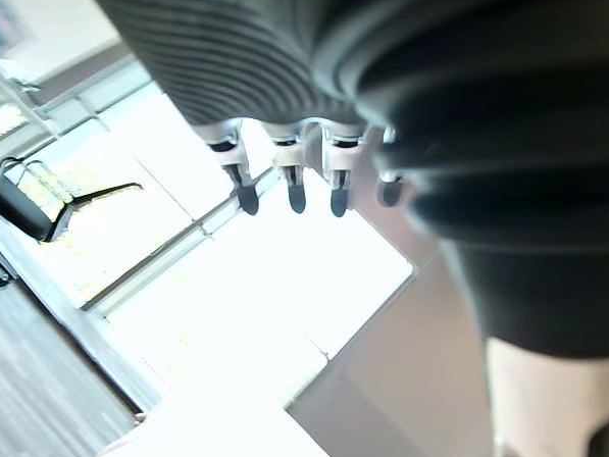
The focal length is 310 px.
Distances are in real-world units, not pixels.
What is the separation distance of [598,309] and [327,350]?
2.024 meters

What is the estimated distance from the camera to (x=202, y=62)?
0.076 m

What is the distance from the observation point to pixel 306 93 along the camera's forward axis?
0.082 metres

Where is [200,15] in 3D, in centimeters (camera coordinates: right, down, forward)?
(-2.1, -4.4, 6.7)

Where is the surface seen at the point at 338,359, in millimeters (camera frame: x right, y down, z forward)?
(208, 809, 1865)

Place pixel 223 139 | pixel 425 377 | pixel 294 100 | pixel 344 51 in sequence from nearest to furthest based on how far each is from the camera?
pixel 344 51 → pixel 294 100 → pixel 223 139 → pixel 425 377

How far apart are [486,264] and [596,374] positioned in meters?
0.032

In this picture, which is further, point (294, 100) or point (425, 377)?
point (425, 377)

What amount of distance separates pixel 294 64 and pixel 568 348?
0.087 m

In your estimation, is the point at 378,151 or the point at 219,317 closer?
the point at 378,151

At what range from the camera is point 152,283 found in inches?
77.79

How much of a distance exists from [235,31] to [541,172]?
0.066 metres

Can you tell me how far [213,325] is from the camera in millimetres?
1942

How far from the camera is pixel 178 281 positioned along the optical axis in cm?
199.4

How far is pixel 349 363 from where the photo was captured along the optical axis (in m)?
1.863

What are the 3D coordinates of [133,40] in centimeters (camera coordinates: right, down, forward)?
(-4.1, -4.4, 7.6)

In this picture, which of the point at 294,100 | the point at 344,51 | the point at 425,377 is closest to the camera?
the point at 344,51

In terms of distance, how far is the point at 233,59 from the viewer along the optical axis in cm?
7.5

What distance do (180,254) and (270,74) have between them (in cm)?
210.5

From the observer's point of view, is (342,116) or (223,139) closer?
(342,116)

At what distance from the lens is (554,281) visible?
6.0 centimetres

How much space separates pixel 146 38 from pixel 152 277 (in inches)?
84.16

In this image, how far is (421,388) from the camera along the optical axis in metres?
1.829
